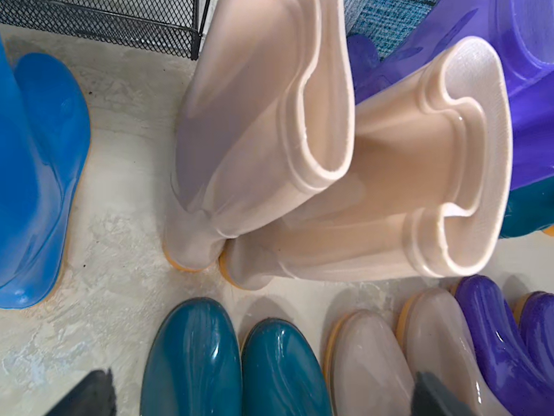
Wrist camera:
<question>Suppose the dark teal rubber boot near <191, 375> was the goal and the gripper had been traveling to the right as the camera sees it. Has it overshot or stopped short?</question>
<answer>overshot</answer>
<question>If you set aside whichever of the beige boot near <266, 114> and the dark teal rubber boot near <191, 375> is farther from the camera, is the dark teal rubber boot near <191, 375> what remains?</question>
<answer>no</answer>
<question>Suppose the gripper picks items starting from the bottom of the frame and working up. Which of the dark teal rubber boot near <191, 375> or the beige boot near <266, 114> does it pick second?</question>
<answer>the beige boot</answer>
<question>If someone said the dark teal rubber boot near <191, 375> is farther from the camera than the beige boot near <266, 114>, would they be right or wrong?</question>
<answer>right</answer>
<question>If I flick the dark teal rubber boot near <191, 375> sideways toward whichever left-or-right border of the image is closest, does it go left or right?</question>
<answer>left</answer>
